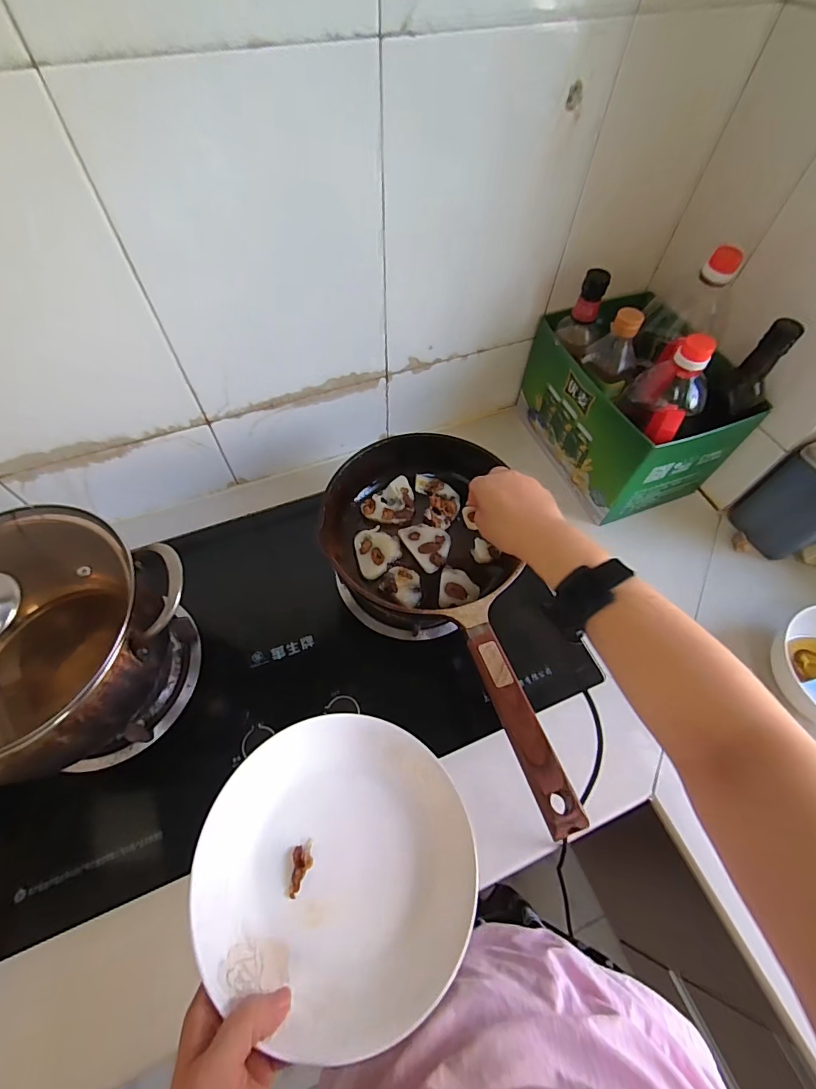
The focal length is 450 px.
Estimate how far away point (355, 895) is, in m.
0.33
